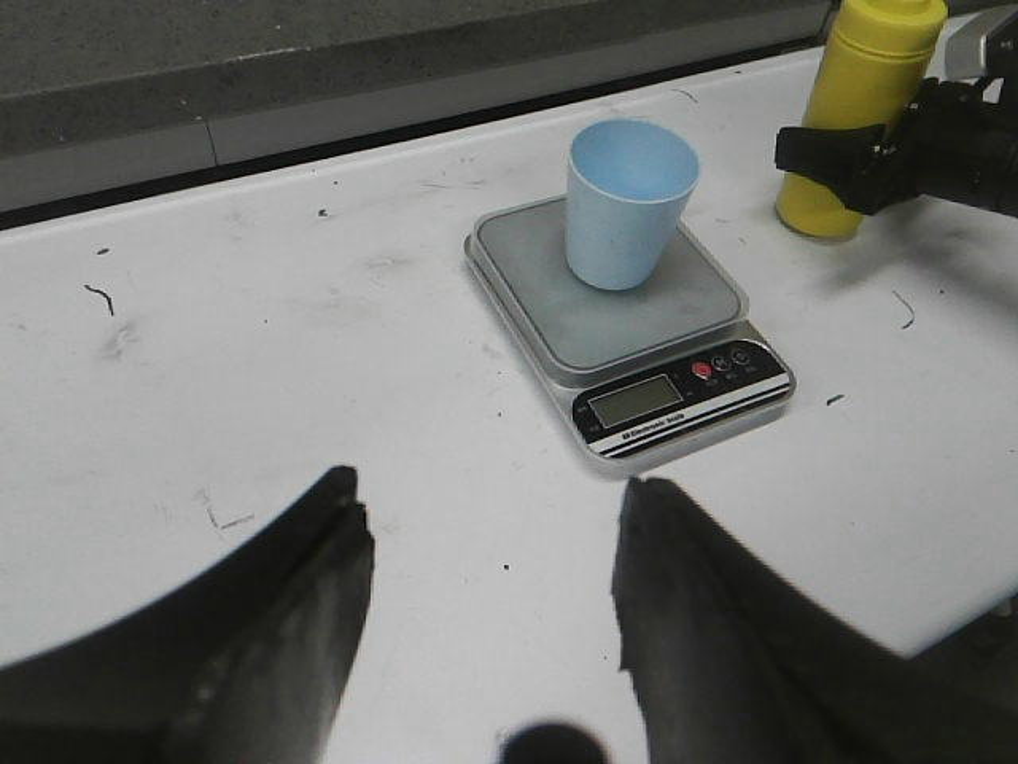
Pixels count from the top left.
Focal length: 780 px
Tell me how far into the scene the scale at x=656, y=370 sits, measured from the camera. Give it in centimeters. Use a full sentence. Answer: The scale at x=656, y=370 has a depth from the camera of 47.0 centimeters.
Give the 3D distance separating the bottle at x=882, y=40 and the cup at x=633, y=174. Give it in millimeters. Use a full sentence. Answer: The distance of the bottle at x=882, y=40 from the cup at x=633, y=174 is about 167 millimeters.
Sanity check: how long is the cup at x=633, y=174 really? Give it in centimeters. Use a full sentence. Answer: Lengthwise, the cup at x=633, y=174 comes in at around 9.8 centimeters.
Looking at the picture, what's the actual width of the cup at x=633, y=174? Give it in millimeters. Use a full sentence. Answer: The breadth of the cup at x=633, y=174 is about 66 millimeters.
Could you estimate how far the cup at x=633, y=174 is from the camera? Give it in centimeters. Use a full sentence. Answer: The cup at x=633, y=174 lies at roughly 47.6 centimeters from the camera.
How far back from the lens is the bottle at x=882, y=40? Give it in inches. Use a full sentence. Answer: The estimated depth of the bottle at x=882, y=40 from the camera is 18.6 inches.
